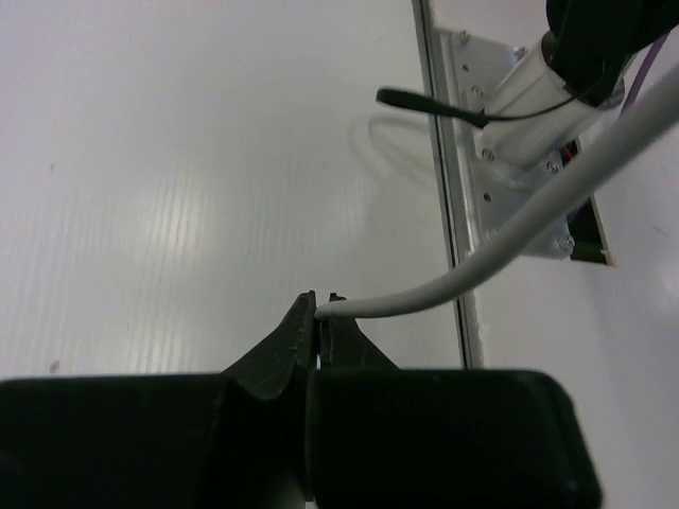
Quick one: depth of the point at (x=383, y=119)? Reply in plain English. The camera is separated from the point at (x=383, y=119) by 31 centimetres.
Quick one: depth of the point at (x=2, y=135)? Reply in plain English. The camera is separated from the point at (x=2, y=135) by 22 centimetres.
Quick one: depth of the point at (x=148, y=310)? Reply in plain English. The camera is separated from the point at (x=148, y=310) by 21 centimetres.
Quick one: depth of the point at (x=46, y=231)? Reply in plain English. The camera is separated from the point at (x=46, y=231) by 21 centimetres.
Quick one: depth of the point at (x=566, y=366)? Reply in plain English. The camera is separated from the point at (x=566, y=366) by 27 centimetres.
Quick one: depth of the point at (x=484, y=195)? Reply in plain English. The camera is separated from the point at (x=484, y=195) by 30 centimetres.
